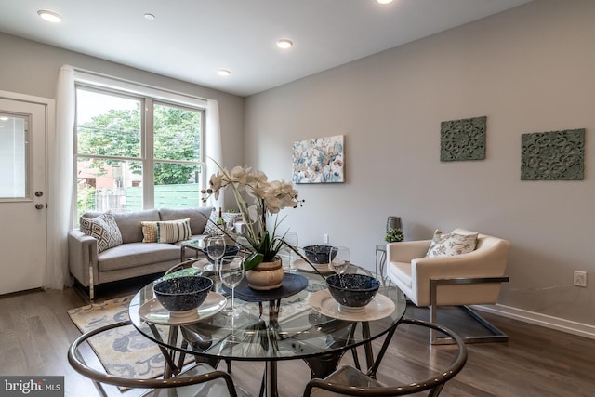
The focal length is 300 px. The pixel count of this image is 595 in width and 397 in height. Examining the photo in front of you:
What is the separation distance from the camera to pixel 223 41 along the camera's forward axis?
3213mm

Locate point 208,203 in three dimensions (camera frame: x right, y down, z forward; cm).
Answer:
(-147, 8, 501)

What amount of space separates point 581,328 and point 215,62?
4.41 metres

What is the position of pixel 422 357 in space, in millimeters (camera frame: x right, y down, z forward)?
(827, 1051, 2008)

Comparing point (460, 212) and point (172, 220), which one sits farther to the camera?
point (172, 220)

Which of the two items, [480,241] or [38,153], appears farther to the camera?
[38,153]

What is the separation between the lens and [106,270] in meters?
3.07

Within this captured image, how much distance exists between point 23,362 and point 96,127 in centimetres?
278

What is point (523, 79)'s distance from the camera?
2.54m

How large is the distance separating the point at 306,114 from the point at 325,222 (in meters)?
1.53

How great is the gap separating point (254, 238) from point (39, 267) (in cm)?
330

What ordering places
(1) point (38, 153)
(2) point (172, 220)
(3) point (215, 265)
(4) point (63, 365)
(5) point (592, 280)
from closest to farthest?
1. (3) point (215, 265)
2. (4) point (63, 365)
3. (5) point (592, 280)
4. (1) point (38, 153)
5. (2) point (172, 220)

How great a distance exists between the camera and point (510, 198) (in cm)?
261

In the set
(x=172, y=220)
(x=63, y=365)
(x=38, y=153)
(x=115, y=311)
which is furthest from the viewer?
(x=172, y=220)

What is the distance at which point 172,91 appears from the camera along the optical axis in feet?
14.2

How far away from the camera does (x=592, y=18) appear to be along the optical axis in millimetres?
2260

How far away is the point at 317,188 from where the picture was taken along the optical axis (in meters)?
4.14

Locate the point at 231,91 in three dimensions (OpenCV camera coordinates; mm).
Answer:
(-1065, -1737, 4934)

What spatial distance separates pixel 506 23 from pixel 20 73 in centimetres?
472

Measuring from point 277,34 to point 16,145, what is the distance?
297 cm

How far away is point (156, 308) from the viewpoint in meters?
1.18

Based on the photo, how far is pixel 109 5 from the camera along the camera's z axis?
2.58 meters
